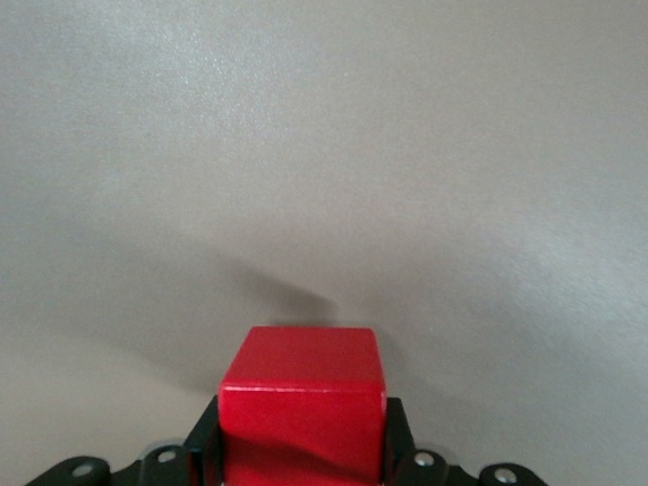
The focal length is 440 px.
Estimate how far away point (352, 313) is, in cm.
19.7
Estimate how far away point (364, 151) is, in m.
0.18
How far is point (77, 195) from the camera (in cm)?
18.7
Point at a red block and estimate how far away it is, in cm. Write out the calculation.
Location: (299, 419)
Edges: (217, 423), (384, 426)
Apparent size = √((384 - 217)² + (426 - 423)²) = 167 px
Physical size ≈ 5.0 cm
Depth = focal length × physical size / apparent size = 440 × 5.0 / 167 = 13.2 cm
